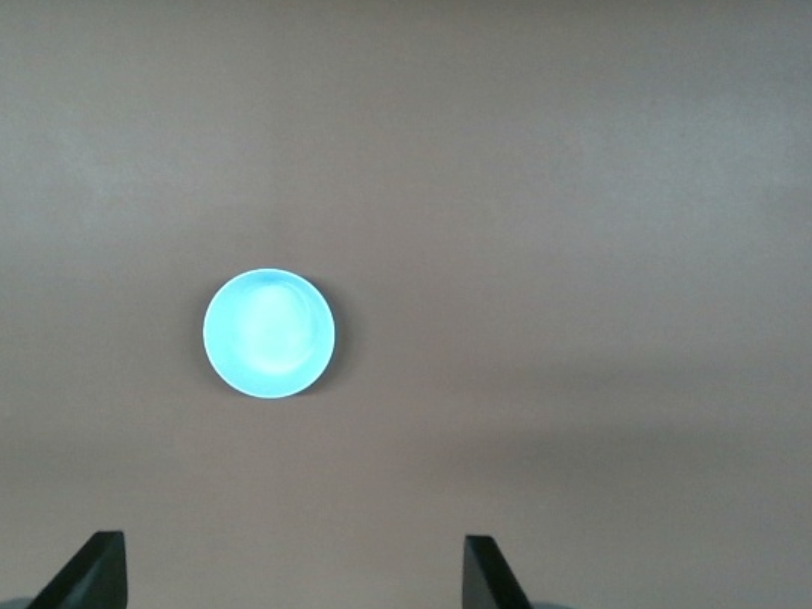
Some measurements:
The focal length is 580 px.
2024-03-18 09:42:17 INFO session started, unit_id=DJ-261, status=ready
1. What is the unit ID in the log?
The unit ID in the log is DJ-261.
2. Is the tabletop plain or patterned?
Plain, with no bold pattern
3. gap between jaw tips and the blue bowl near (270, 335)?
The Euclidean distance from the gripper fingertips to the blue bowl near (270, 335) is 41.0 cm.
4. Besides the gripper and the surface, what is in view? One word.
Bowl
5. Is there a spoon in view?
No, there is no spoon in view.
